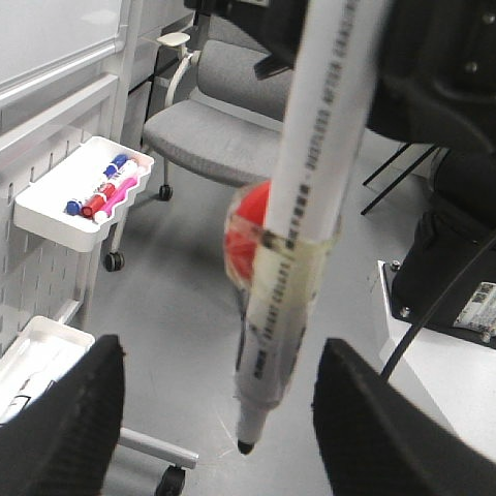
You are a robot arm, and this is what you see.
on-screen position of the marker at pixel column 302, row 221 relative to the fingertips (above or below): Above.
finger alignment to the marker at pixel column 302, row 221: Right: 15mm, up: 38mm.
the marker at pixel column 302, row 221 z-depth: 99mm.
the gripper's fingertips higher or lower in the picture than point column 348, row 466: Higher.
